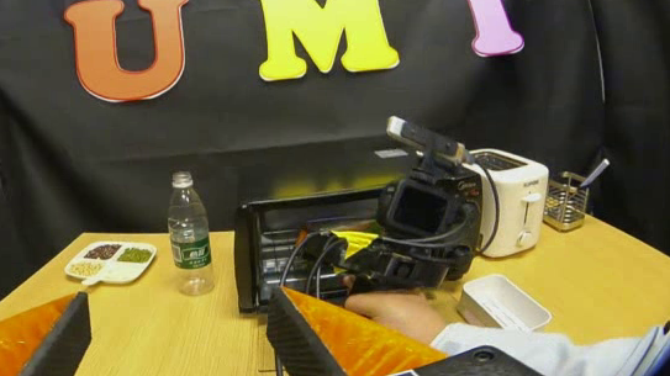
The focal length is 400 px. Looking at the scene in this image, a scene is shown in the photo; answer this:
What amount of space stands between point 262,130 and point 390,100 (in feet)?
1.019

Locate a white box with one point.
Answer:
(504,302)

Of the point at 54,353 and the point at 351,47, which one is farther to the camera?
the point at 351,47

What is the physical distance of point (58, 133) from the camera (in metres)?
0.738

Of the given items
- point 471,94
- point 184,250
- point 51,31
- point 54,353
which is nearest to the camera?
point 54,353

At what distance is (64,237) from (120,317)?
515mm

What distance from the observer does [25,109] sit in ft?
2.265

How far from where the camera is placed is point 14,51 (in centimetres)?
64.0

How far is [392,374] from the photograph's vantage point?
0.323 feet

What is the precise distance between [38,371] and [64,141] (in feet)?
2.903

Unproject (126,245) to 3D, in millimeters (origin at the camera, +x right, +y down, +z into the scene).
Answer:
(-372, 134, 649)

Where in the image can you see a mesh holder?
[565,205]

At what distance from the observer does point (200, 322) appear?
1.622 feet

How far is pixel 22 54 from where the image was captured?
0.653m

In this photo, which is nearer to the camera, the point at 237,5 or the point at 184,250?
the point at 184,250

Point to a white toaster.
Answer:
(515,201)

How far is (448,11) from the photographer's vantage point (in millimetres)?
877

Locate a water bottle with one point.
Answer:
(190, 232)

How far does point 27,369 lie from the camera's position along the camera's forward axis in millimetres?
71

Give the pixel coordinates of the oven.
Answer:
[278,237]

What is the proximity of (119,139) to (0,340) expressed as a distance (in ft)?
2.731

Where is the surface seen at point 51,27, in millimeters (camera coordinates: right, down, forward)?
(-635, -420, 662)
